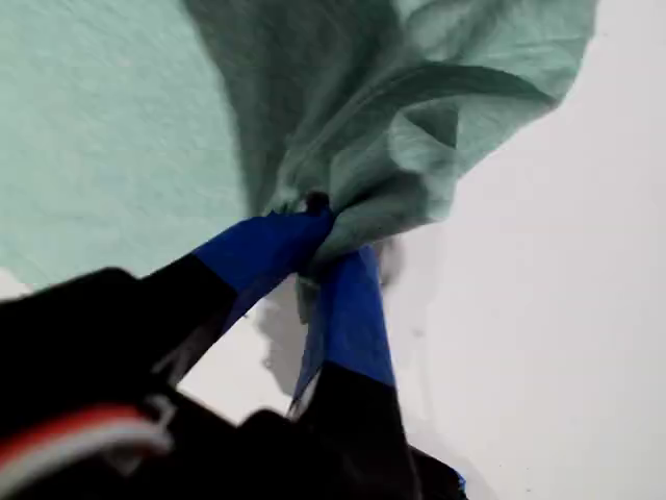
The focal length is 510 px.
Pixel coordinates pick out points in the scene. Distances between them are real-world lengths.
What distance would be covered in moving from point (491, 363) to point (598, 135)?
11.6 centimetres

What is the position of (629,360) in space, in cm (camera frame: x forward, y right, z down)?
(21.7, 12.6, 4.7)

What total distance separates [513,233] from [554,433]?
12.8cm

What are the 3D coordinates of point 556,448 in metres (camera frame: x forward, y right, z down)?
(0.265, 0.117, 0.102)

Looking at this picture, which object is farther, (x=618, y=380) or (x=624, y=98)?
(x=618, y=380)

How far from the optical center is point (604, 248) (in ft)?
0.605

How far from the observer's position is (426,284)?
0.213 m

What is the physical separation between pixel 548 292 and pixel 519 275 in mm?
14

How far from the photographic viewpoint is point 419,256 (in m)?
0.204

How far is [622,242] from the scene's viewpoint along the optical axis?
181mm

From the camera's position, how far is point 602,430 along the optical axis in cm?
24.9

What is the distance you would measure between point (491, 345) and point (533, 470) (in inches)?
4.09

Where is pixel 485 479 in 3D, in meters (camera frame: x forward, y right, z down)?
(0.298, 0.090, 0.133)

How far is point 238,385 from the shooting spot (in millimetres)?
331

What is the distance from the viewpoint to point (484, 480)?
299 mm

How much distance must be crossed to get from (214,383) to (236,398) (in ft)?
0.059

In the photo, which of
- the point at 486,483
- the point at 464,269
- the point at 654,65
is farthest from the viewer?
the point at 486,483

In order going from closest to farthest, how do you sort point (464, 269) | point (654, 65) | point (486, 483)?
point (654, 65)
point (464, 269)
point (486, 483)

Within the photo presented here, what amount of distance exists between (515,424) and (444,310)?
0.086m

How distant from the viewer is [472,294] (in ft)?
0.692

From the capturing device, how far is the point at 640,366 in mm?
217

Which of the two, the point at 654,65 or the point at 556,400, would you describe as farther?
the point at 556,400
